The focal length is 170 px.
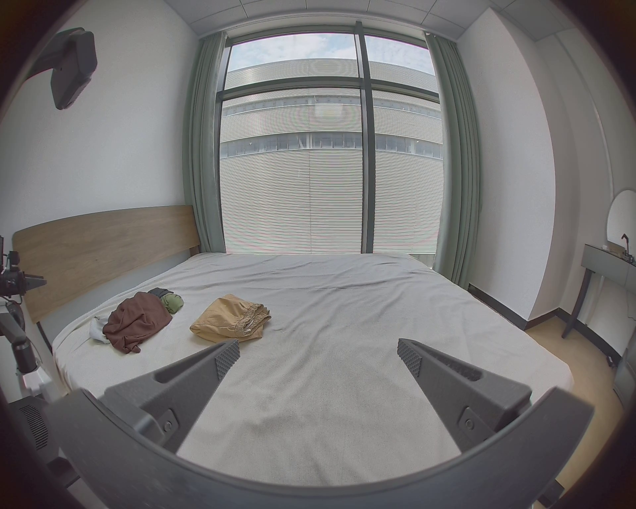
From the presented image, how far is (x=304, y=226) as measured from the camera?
1.558 m

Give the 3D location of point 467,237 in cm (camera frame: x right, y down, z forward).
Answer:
(139.8, -16.4, 127.9)

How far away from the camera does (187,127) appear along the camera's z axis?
1138 mm

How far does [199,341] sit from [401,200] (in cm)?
165.7

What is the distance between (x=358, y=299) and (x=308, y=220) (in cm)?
99.6

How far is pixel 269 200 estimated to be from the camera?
4.902 feet

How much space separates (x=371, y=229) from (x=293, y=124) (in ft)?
3.900

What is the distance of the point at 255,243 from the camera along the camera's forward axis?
1578 millimetres

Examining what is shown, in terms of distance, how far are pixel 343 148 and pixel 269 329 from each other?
1.527 m

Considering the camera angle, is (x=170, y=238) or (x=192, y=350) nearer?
(x=192, y=350)

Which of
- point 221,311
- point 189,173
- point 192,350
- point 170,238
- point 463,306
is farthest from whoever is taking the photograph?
point 189,173

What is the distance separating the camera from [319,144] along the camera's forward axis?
4.514 ft

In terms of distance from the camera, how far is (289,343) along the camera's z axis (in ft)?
1.579

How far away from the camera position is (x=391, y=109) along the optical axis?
3.949 ft

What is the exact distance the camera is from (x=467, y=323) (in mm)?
486

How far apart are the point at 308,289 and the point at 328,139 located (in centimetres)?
133.0

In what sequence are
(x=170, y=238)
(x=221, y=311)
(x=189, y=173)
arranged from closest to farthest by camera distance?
(x=221, y=311) < (x=170, y=238) < (x=189, y=173)

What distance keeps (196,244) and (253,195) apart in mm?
718

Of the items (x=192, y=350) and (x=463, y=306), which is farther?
(x=463, y=306)

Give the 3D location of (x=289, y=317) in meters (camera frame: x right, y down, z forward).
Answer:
(-0.103, 0.231, 0.607)

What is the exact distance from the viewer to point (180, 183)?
4.120 feet

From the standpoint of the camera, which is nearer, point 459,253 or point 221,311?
point 221,311

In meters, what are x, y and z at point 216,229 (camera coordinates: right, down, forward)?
(-0.937, -0.230, 1.443)
